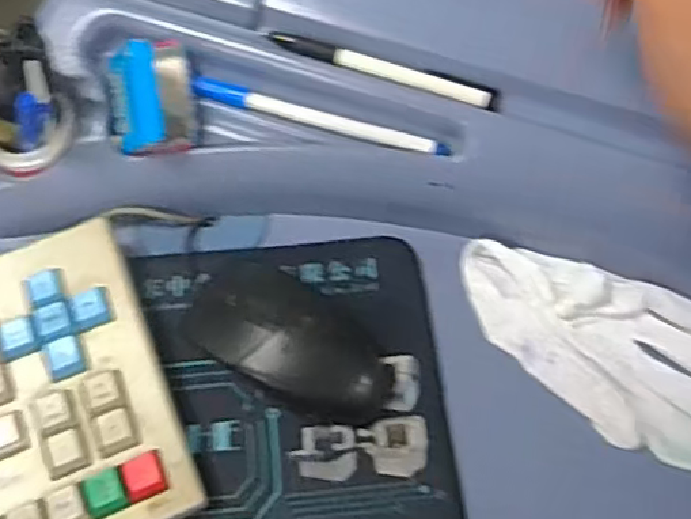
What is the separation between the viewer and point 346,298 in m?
0.445

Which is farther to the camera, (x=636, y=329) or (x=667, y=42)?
(x=636, y=329)

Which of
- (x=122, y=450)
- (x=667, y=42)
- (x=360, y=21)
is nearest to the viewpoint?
(x=667, y=42)

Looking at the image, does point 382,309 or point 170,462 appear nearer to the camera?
point 170,462

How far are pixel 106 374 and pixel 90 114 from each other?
149mm

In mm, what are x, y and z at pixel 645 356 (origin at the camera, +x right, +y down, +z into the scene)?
(158, 50, 436)

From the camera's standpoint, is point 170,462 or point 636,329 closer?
point 170,462

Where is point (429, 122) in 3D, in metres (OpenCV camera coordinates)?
(0.045, -0.075, 0.426)

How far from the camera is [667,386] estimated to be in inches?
16.84

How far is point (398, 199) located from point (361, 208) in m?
0.023

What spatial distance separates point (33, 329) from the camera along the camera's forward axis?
0.395 m

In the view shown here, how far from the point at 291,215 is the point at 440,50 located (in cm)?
12.8

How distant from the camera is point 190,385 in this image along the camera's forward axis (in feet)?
1.373

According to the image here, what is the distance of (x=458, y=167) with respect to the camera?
1.409 feet

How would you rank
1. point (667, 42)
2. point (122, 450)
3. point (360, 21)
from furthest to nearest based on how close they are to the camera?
point (360, 21), point (122, 450), point (667, 42)

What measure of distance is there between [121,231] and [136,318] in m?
0.072

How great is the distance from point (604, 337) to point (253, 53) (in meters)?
0.247

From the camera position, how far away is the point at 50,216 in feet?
1.464

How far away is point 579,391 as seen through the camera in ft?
1.390

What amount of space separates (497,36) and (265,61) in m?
0.128

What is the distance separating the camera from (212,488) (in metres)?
0.401

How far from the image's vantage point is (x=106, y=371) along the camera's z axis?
0.393m

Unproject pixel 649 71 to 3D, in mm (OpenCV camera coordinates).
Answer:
(121, -76, 317)
